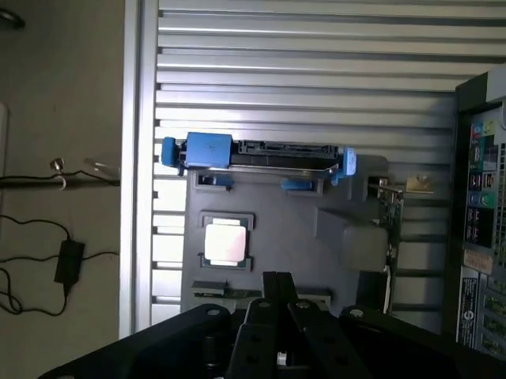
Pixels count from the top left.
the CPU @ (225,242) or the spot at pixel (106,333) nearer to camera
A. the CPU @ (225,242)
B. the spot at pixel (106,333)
A. the CPU @ (225,242)
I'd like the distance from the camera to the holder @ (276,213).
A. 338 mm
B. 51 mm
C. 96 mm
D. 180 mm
A. 338 mm
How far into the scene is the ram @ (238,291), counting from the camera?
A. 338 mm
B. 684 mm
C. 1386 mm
A. 338 mm
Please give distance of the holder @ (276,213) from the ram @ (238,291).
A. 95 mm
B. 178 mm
A. 95 mm
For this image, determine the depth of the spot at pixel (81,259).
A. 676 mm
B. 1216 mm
B. 1216 mm
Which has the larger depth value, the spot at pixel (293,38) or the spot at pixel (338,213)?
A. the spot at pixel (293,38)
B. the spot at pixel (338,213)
A. the spot at pixel (293,38)
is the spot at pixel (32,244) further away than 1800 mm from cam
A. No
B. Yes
A. No
